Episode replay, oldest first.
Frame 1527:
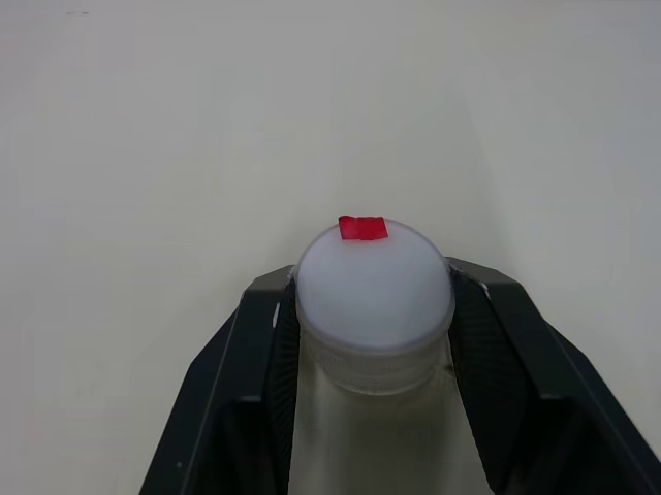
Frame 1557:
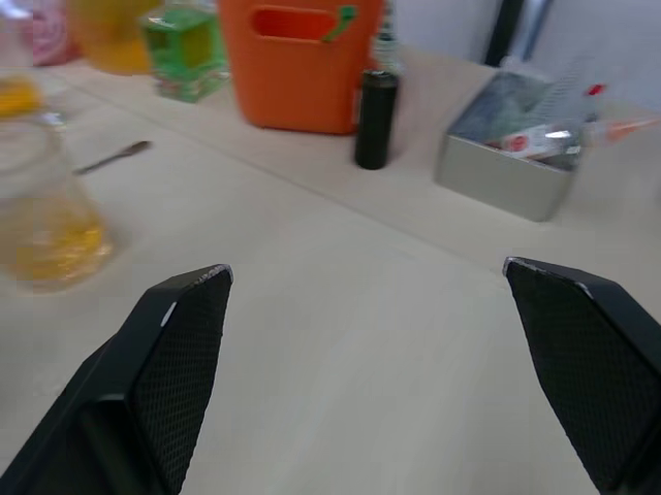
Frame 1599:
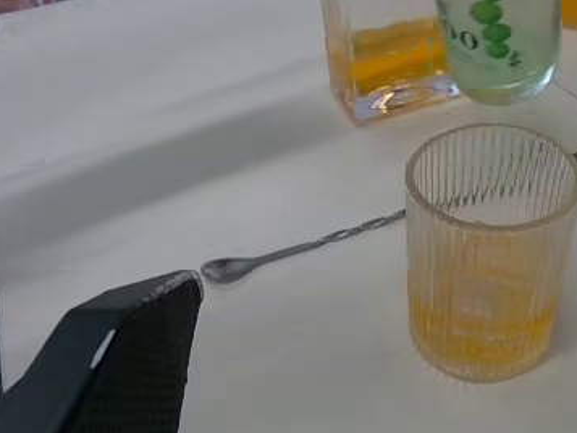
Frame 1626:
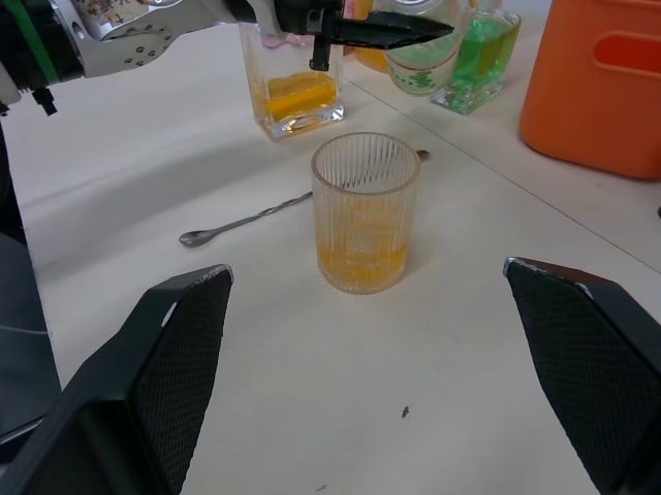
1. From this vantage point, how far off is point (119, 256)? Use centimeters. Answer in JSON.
{"value_cm": 32.7}
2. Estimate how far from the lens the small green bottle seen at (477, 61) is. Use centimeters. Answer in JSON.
{"value_cm": 43.5}
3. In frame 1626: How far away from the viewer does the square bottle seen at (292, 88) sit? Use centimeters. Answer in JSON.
{"value_cm": 42.2}
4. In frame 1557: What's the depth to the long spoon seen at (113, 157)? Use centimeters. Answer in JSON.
{"value_cm": 40.6}
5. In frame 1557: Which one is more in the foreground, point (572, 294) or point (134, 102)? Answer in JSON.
{"value": "point (572, 294)"}
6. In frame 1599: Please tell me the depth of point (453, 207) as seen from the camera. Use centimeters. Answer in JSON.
{"value_cm": 28.7}
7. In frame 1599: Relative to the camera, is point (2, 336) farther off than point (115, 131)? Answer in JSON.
{"value": false}
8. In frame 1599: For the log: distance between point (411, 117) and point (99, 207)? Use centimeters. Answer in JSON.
{"value_cm": 21.8}
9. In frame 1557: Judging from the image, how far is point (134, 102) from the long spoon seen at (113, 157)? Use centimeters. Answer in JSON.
{"value_cm": 12.8}
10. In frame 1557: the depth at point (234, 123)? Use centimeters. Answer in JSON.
{"value_cm": 46.7}
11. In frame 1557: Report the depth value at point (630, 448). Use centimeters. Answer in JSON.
{"value_cm": 6.2}
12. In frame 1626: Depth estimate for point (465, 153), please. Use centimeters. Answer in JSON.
{"value_cm": 42.5}
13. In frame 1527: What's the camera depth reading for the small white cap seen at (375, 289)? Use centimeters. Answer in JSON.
{"value_cm": 8.3}
